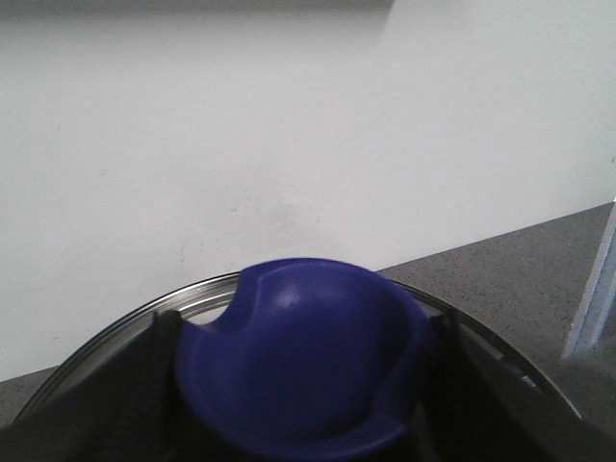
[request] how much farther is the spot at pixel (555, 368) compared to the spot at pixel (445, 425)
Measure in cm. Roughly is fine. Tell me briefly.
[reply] Roughly 28 cm.
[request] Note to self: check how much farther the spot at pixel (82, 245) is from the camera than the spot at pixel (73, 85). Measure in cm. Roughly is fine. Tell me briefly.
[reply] 5 cm farther.
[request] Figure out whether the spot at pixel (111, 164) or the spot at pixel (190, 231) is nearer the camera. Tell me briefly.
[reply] It's the spot at pixel (111, 164).
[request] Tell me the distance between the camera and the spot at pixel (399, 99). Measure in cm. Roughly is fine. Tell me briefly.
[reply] 42 cm, roughly.
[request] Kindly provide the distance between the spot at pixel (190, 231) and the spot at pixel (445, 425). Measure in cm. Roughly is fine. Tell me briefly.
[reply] My estimate is 31 cm.
